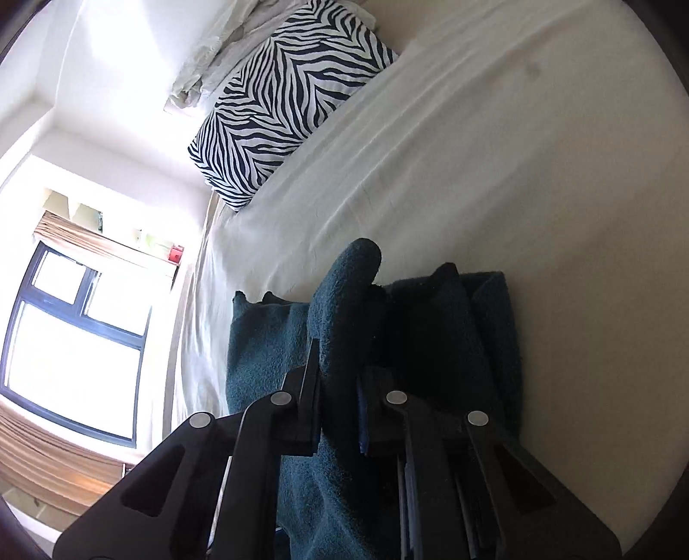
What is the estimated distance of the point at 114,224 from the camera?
181.2 centimetres

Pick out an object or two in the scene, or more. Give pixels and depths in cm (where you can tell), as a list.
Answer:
- window (73, 344)
- zebra pillow (284, 116): 50.9 cm
- teal garment (353, 301): 11.0 cm

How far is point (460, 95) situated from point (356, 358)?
0.260 metres

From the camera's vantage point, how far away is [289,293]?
309 mm

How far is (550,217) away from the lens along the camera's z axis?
11.5cm

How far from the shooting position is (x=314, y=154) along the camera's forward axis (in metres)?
0.428

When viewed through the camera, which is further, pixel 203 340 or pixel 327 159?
pixel 203 340

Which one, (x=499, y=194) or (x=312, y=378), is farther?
(x=499, y=194)

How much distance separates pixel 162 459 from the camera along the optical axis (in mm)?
46

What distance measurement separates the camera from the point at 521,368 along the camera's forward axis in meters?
0.104

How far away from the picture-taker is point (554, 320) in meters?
0.101

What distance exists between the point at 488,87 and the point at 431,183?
0.124 metres

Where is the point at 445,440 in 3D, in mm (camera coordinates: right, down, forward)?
(30, 45, 59)

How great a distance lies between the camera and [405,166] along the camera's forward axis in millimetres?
228

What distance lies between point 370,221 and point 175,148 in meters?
2.191

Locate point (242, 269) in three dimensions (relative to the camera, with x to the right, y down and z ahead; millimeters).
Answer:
(-178, -17, 485)

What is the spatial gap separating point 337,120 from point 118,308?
8.933 feet

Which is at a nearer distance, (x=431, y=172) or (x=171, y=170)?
(x=431, y=172)
